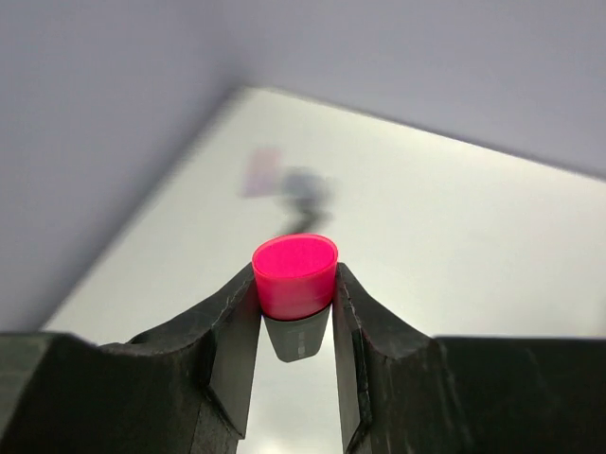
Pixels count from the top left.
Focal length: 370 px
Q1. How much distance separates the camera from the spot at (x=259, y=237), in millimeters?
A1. 577 mm

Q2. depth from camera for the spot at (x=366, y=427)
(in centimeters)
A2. 6.2 cm

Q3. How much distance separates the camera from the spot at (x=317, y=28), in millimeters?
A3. 508 mm

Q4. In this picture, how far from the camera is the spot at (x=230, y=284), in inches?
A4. 4.6 in

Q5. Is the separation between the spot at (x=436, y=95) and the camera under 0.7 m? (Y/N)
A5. Y

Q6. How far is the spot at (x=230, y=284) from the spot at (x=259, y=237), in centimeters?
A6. 46.3 cm

